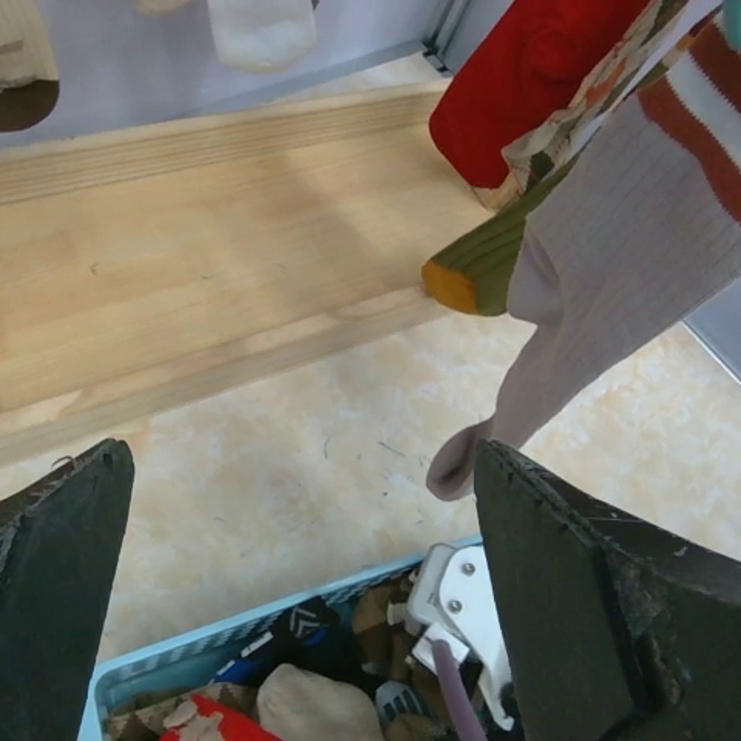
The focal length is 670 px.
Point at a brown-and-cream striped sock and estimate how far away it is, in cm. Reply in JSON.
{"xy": [738, 142], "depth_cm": 20.1}
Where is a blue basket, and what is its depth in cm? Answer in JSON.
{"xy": [182, 659], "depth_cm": 39.9}
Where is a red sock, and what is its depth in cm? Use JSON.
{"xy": [519, 77], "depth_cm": 44.2}
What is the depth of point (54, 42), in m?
0.538
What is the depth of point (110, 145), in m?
0.564
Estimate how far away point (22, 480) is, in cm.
46.4
